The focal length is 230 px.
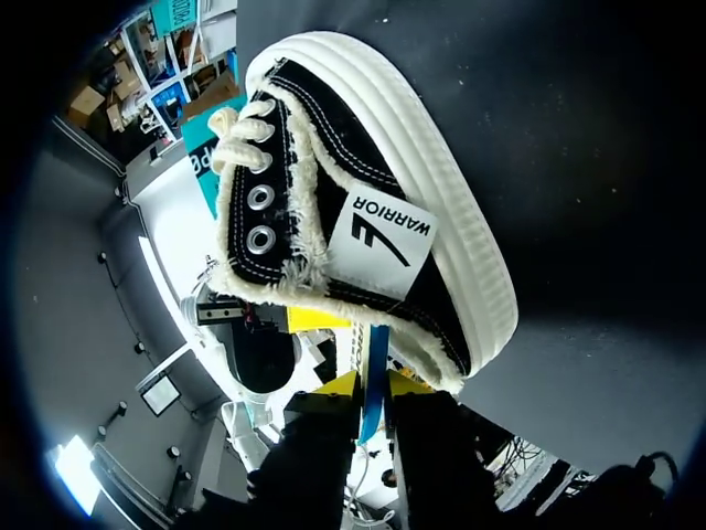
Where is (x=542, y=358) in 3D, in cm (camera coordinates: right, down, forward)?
(9.4, 4.2, 9.5)

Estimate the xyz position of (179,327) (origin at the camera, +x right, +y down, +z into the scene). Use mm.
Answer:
(-2476, 604, 2253)

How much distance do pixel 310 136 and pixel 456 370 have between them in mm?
125

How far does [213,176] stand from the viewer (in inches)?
11.45

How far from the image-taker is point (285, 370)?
20.1 centimetres

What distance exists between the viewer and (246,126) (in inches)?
3.26

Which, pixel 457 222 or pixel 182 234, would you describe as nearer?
pixel 457 222

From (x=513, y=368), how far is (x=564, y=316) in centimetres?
6.3

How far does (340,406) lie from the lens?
71 mm

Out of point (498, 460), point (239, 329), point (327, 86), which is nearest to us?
point (327, 86)

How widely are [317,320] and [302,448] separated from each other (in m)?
0.08

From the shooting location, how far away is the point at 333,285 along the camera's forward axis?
0.09m

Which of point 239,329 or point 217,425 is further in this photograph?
point 217,425

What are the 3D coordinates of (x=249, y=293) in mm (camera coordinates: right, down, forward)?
(-44, 4, 78)

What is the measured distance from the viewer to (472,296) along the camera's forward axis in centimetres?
9.3

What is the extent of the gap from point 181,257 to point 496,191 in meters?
3.43

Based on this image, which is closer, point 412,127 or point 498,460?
point 412,127

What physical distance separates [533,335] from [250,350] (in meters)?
0.21

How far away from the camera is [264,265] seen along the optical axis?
0.266 ft

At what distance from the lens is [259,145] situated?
3.40 inches

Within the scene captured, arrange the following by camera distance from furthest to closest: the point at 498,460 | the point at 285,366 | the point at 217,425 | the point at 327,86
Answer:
the point at 217,425 > the point at 498,460 > the point at 285,366 > the point at 327,86

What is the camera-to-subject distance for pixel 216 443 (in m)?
1.96

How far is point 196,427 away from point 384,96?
3.62m
